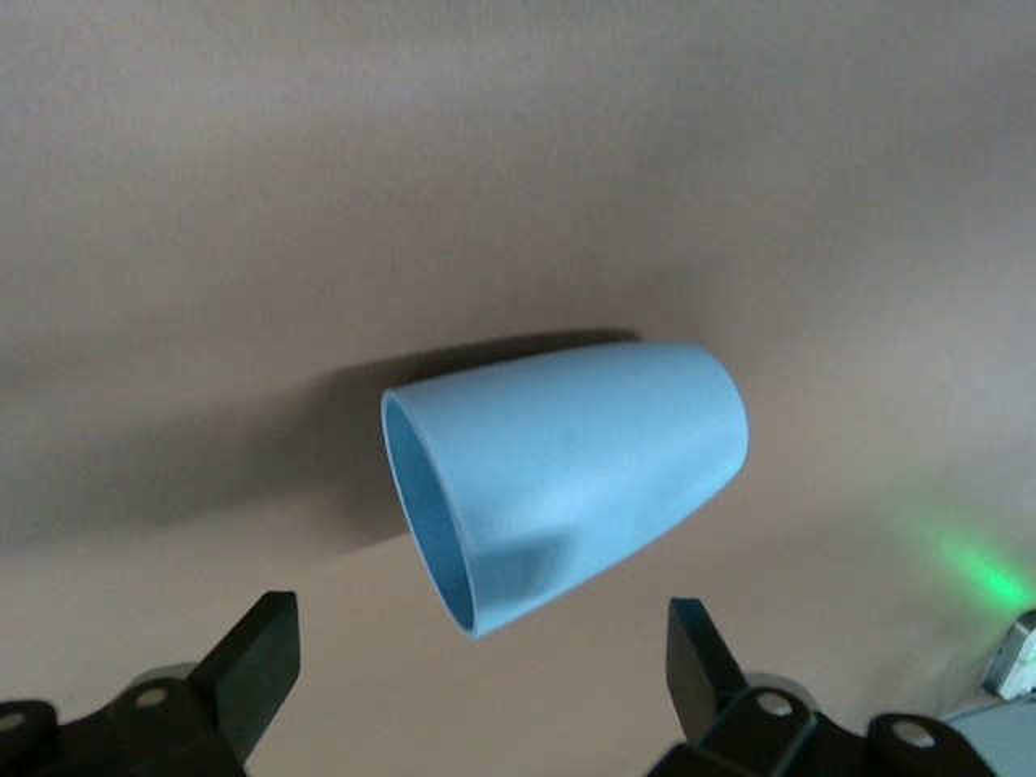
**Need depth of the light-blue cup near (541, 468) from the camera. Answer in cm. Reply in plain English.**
The light-blue cup near (541, 468) lies at roughly 17.0 centimetres from the camera.

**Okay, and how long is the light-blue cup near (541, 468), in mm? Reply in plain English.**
The object referred to as the light-blue cup near (541, 468) is roughly 119 millimetres long.

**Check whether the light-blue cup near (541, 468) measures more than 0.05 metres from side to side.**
Yes.

